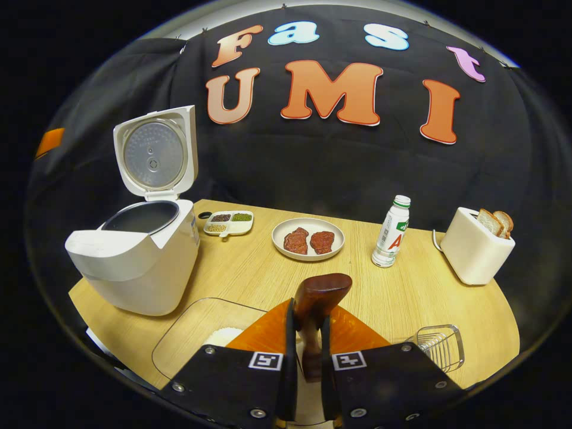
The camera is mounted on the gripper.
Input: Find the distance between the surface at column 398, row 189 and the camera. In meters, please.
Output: 0.631 meters
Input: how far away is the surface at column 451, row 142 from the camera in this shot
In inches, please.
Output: 18.4 inches
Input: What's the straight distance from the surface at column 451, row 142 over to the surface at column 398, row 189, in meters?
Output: 0.330 meters
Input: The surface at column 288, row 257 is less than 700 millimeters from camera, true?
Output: yes
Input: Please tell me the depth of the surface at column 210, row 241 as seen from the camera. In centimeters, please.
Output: 53.6 centimeters
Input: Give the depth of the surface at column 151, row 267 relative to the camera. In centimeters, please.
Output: 22.1 centimeters
